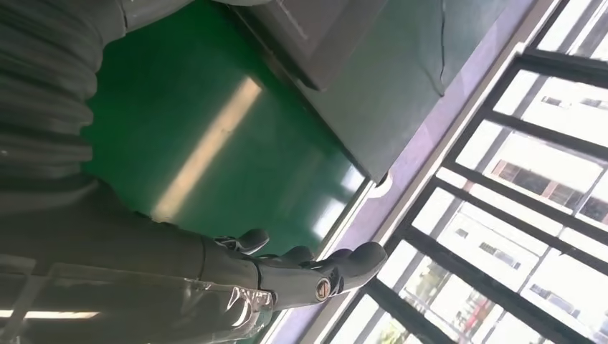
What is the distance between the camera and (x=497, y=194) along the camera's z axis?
2012 mm

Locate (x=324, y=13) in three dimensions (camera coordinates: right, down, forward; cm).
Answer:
(1.7, -12.5, 23.7)

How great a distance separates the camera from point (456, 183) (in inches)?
83.02

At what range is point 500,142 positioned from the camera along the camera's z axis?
2170 mm

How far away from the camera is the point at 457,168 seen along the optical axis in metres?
2.11

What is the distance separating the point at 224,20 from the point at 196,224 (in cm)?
20.9

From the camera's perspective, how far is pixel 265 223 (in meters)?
0.42

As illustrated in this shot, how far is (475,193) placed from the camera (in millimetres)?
2058

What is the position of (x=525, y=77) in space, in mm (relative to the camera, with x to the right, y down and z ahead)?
(1568, -695, 2156)

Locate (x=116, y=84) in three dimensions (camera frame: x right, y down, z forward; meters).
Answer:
(-0.140, -0.069, 0.230)

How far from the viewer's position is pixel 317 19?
235 mm

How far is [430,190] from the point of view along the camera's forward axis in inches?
80.67

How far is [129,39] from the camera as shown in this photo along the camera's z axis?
0.22 meters
